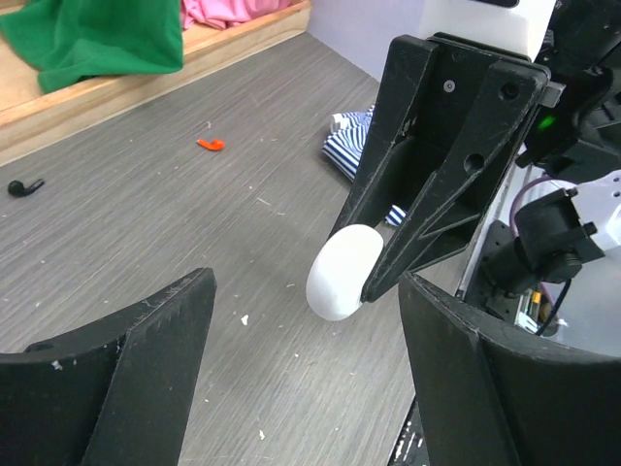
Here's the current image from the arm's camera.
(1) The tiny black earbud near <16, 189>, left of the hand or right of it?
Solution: left
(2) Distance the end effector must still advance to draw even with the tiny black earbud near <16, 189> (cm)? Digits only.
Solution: 18.4
